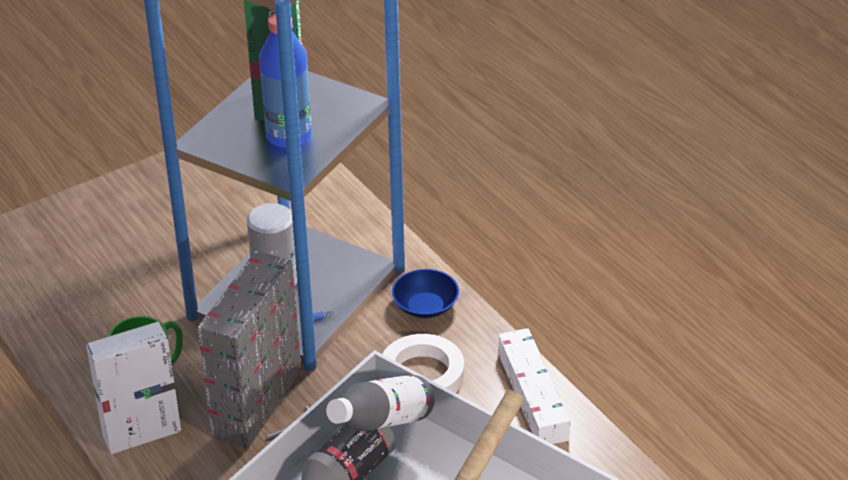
Input: Out of the surface at (501,84) and the bowl at (425,292), which is closer in?
Output: The bowl at (425,292).
Input: Which one is more distant from the lens: the surface at (131,418) or the surface at (819,359)?
Output: the surface at (819,359)
Input: Which is farther out, the surface at (689,289) or the box at (534,386)?
Output: The surface at (689,289), I'd say.
Input: Give the depth of the surface at (278,113) relative to the camera. Answer in m.
Output: 2.38 meters or so.
